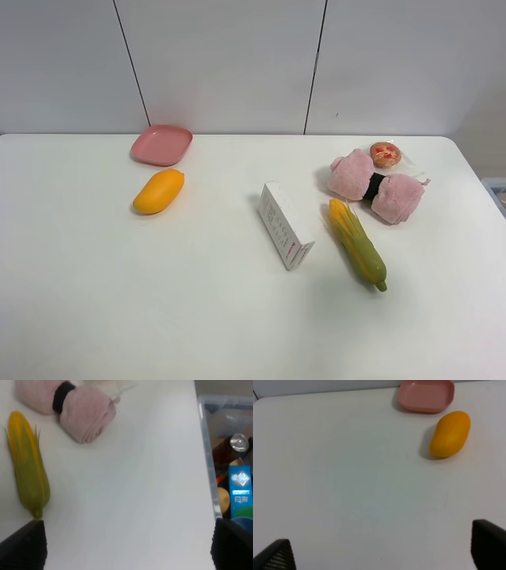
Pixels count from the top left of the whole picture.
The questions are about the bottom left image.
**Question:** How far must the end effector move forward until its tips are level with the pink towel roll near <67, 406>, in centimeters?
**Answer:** approximately 32.7 cm

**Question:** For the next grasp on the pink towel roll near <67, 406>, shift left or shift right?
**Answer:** left

